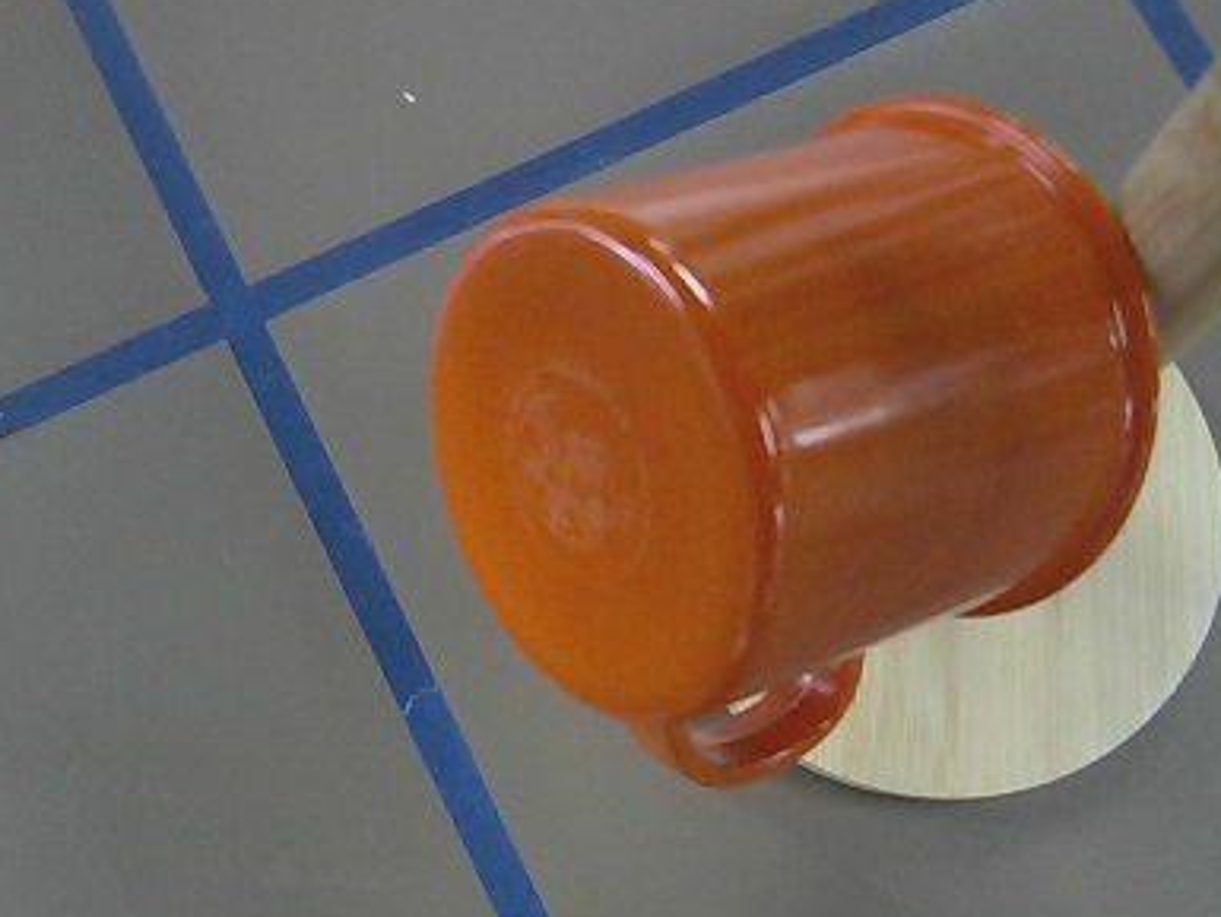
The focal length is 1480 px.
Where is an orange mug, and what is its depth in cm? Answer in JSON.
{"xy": [788, 407], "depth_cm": 16.1}
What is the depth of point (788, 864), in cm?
31.9
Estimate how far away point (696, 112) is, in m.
0.36
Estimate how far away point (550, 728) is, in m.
0.33
